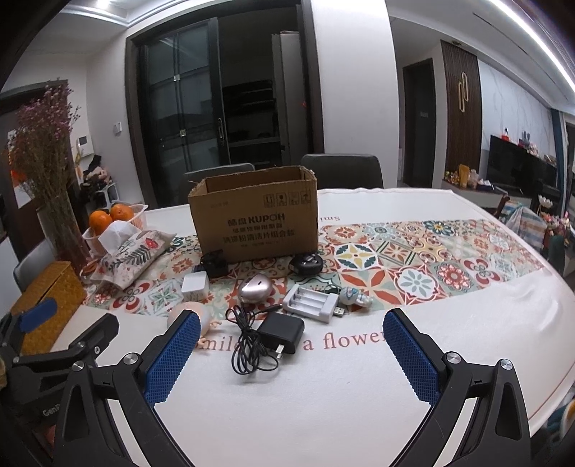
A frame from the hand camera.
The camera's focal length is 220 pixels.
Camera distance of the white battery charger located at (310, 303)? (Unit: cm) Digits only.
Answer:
31.8
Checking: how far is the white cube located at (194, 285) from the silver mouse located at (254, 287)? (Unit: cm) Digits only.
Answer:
10.9
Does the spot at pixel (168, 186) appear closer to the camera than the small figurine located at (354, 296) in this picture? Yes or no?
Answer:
No
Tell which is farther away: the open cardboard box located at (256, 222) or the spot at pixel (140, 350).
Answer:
open cardboard box located at (256, 222)
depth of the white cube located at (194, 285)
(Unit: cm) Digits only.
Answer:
34.3
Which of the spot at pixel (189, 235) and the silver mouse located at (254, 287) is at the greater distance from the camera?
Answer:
spot at pixel (189, 235)
